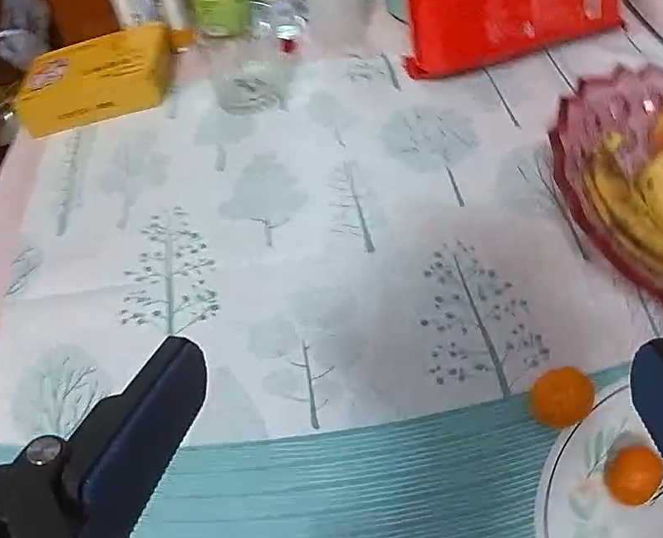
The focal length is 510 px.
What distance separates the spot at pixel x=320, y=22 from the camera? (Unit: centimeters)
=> ~50.9 cm
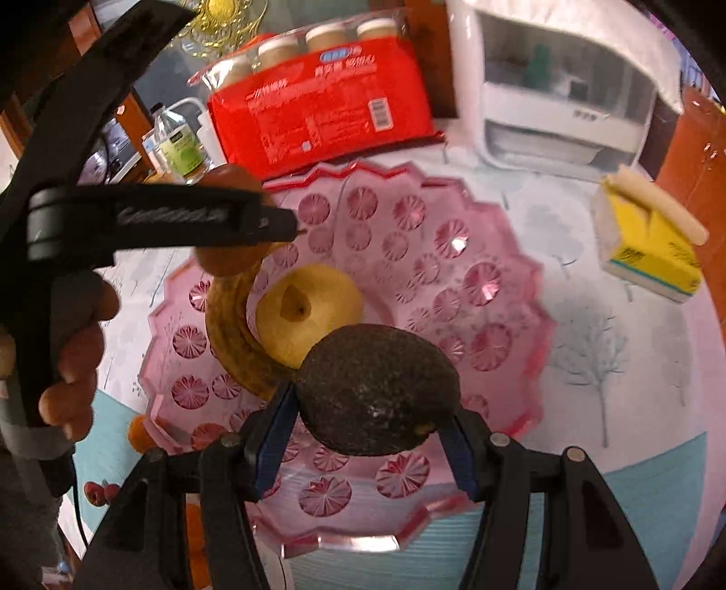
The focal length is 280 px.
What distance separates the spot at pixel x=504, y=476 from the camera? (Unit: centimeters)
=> ~5.6 cm
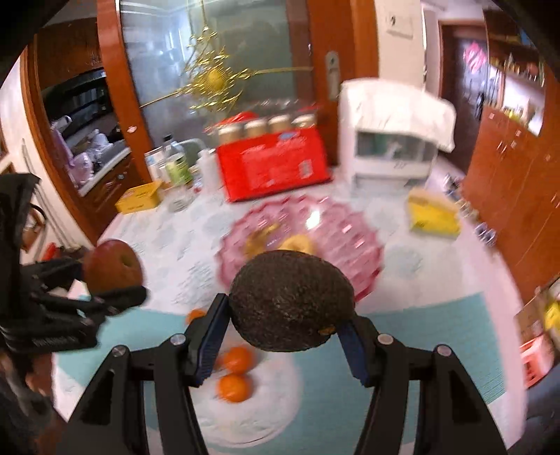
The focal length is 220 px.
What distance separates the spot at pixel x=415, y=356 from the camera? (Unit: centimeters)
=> ~6.2 cm
